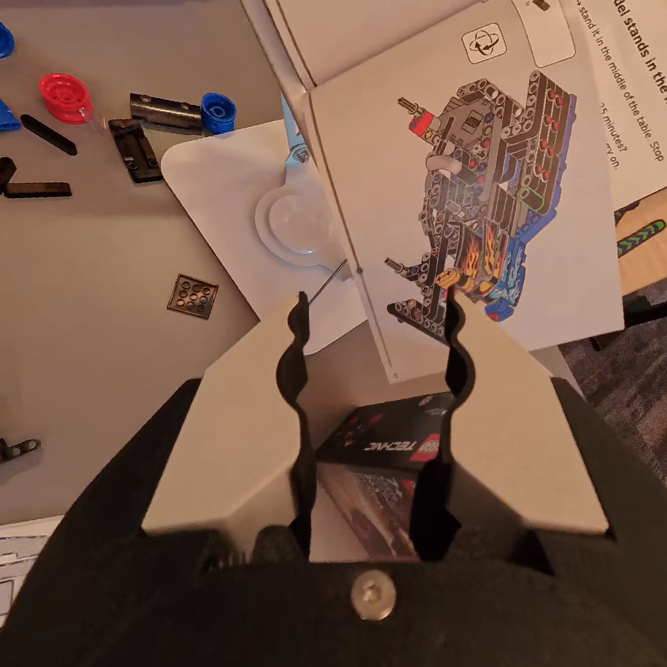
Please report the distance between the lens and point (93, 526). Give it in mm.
approximately 66 millimeters
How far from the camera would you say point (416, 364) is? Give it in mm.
approximately 204 millimeters
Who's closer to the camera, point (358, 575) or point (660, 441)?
point (358, 575)
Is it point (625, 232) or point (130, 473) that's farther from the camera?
point (625, 232)
